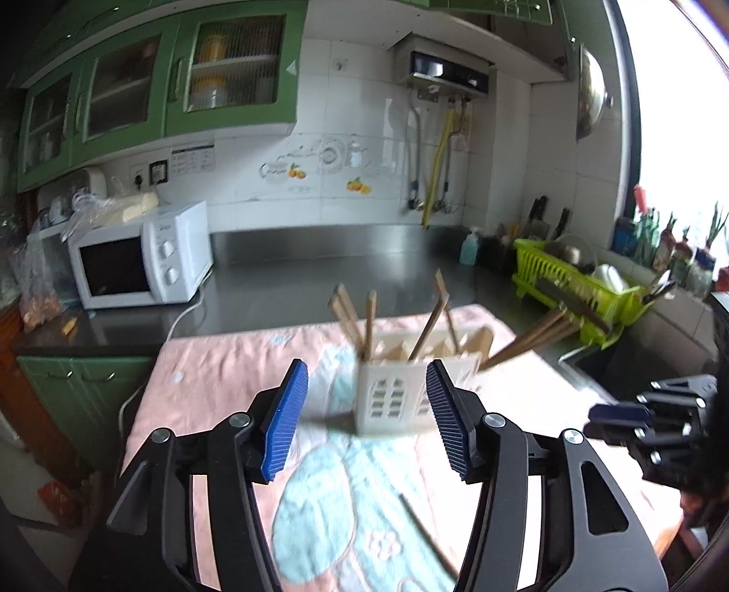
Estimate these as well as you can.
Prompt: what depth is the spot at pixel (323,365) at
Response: 496 millimetres

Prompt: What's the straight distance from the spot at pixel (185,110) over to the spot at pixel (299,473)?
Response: 815 millimetres

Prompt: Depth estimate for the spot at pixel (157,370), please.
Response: 415 millimetres

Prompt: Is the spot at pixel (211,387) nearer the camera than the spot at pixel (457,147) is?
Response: Yep

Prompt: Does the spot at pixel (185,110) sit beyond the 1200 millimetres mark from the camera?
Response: Nope

